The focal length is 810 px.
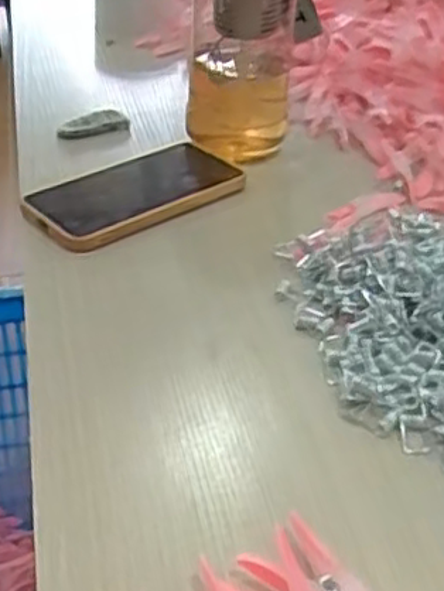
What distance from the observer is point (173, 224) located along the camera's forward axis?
0.572m

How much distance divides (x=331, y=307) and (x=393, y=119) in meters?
0.249

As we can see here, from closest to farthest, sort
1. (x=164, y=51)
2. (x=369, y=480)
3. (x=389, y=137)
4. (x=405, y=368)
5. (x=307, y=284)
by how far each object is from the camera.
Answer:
(x=369, y=480) < (x=405, y=368) < (x=307, y=284) < (x=389, y=137) < (x=164, y=51)

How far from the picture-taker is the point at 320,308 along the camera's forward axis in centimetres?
48.9

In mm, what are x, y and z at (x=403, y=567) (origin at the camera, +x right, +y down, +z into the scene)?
(81, 121, 359)

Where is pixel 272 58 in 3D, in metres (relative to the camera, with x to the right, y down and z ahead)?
(0.040, -0.186, 0.635)

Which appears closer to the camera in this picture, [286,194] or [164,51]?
[286,194]

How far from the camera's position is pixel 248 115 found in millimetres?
653

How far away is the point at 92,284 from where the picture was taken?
20.59 inches

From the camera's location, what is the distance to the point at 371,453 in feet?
1.325

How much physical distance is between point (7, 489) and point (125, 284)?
0.799 m

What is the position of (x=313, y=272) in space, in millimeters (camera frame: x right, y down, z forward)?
(58, -15, 515)

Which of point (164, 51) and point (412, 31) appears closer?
point (412, 31)

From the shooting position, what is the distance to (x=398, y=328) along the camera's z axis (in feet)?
1.516

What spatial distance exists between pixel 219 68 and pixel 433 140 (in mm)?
179

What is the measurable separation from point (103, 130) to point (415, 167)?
258 mm

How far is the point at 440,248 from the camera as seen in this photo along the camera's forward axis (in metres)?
0.495

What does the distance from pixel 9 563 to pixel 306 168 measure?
645 millimetres

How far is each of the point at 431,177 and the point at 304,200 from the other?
10.4 centimetres

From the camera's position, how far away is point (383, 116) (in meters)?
0.672

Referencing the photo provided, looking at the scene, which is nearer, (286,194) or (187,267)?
(187,267)

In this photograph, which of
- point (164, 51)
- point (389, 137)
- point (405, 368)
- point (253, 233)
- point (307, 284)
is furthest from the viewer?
point (164, 51)

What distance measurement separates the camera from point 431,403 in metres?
0.418
